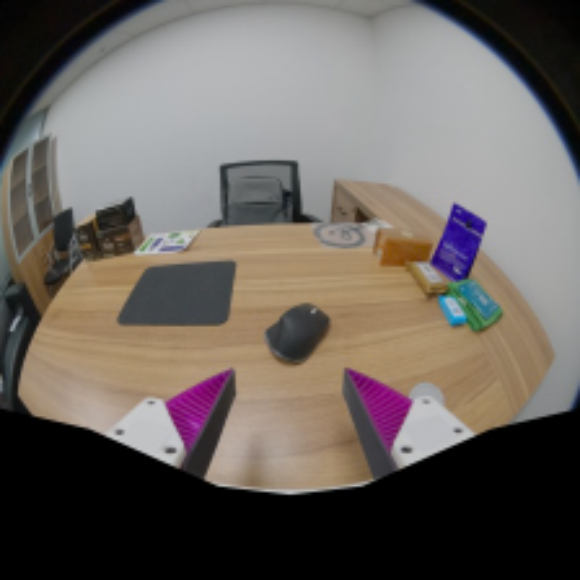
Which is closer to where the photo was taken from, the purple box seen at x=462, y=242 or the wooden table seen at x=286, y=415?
The wooden table
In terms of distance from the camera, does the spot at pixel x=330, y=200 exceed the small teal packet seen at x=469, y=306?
Yes
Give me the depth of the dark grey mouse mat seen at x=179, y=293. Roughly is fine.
~45 cm
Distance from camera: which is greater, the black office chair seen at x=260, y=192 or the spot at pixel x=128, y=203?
The black office chair seen at x=260, y=192
